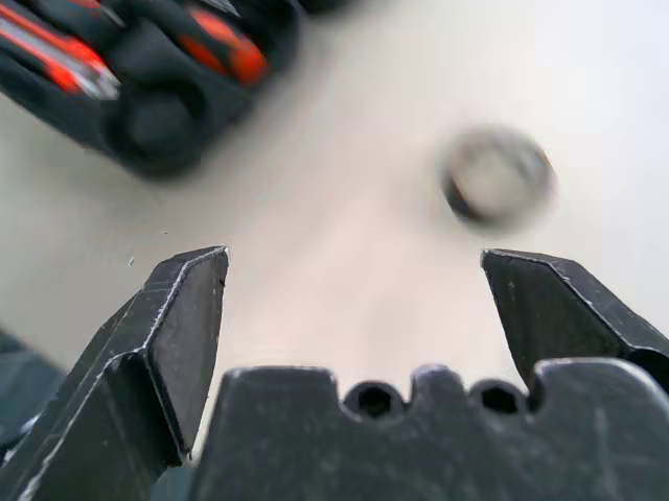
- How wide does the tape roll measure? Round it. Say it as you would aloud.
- Six centimetres.
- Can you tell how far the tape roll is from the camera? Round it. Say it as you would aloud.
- Twenty-two centimetres.
